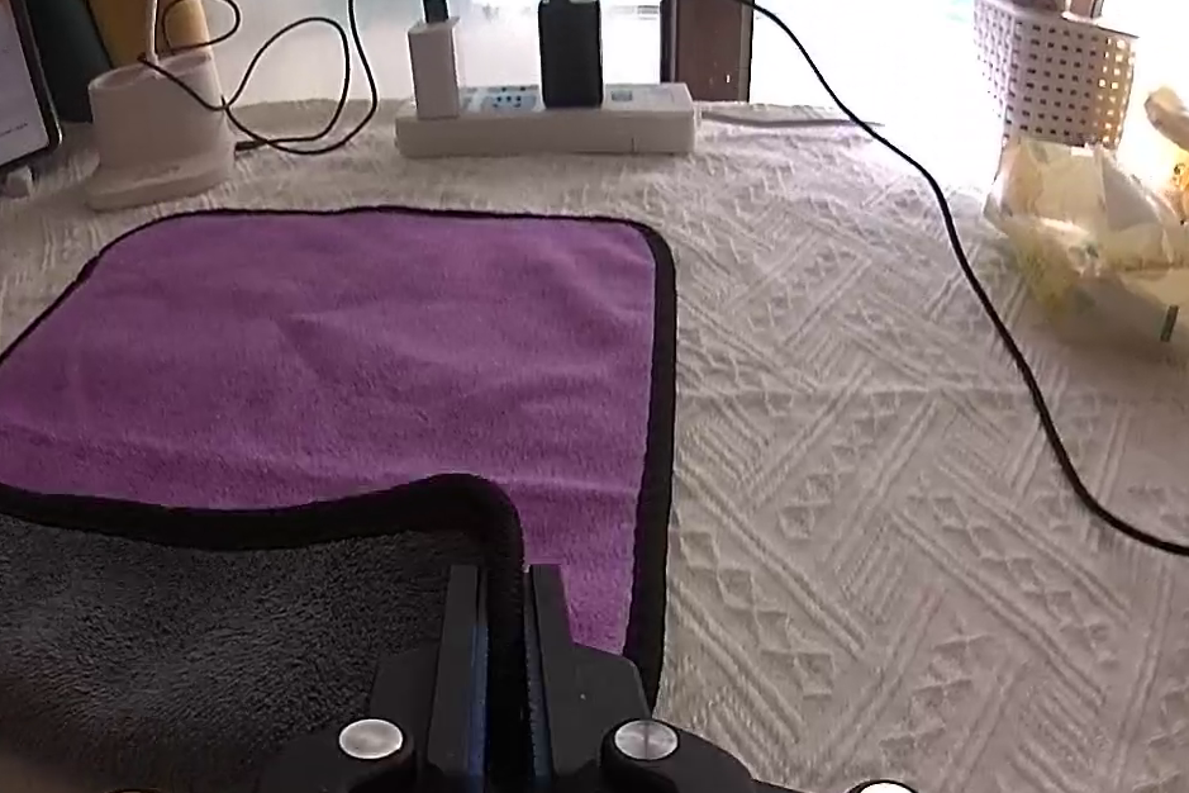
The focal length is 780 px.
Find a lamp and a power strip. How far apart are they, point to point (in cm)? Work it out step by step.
Lamp: pixel (162, 143), depth ≈ 48.7 cm
Power strip: pixel (499, 120), depth ≈ 47.1 cm
Difference across the image ≈ 23.3 cm
Depth difference = 48.7 - 47.1 = 1.6 cm
Total distance = sqrt(difference across the image^2 + depth difference^2) = sqrt(23.3^2 + 1.6^2) = 23.4 cm
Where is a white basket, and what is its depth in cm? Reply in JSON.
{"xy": [1063, 75], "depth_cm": 36.1}
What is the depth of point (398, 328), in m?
0.318
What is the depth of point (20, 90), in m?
0.499
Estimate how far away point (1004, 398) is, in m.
0.261
